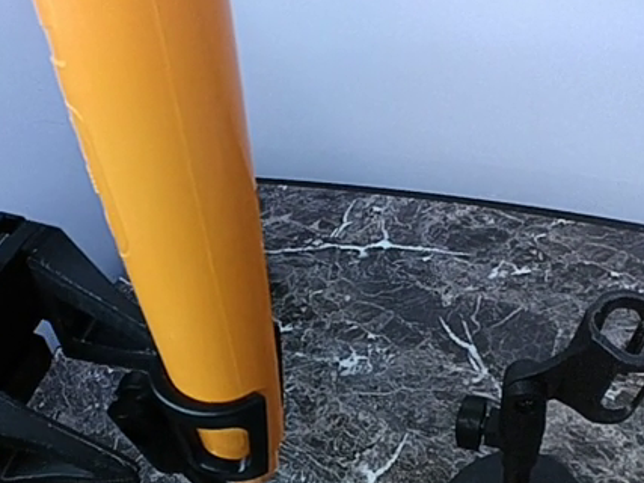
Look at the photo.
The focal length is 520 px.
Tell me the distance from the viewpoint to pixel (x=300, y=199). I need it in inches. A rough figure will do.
28 inches.
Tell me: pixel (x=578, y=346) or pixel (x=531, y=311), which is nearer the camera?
Pixel (x=578, y=346).
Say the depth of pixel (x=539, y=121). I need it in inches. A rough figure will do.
20 inches.
